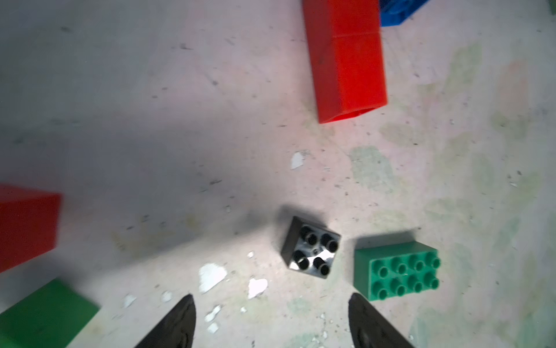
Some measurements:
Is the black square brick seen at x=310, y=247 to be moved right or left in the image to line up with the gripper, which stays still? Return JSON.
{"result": "left"}
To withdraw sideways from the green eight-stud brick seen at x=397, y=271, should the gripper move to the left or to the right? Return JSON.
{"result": "left"}
